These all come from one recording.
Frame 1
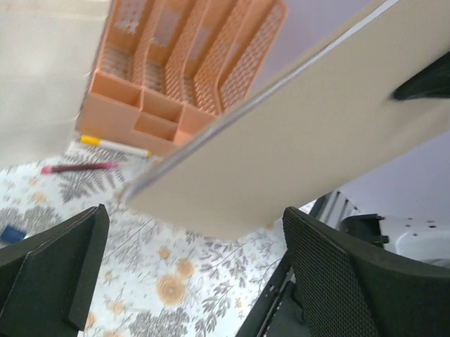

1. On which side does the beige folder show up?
right
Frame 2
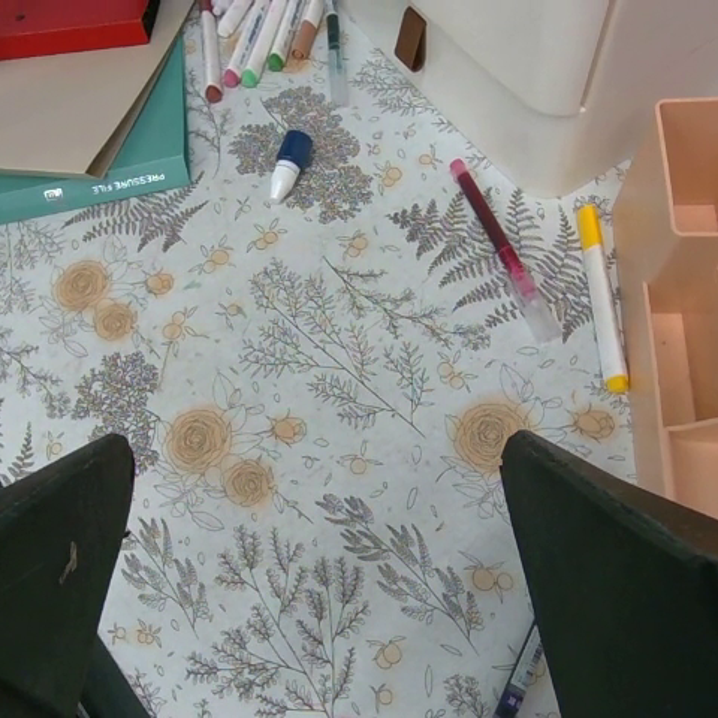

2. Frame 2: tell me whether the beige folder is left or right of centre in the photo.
left
